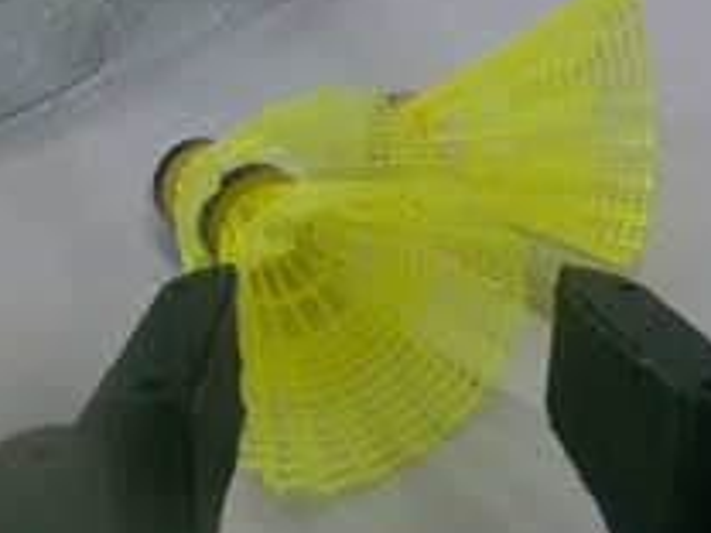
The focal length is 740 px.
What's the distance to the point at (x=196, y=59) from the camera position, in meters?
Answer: 0.271 m
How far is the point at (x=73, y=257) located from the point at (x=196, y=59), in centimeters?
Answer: 10.0 cm
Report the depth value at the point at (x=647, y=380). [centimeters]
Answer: 7.6 cm
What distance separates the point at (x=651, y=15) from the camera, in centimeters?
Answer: 25.2 cm
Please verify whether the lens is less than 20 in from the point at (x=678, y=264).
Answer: yes
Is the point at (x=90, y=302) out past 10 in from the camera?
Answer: no
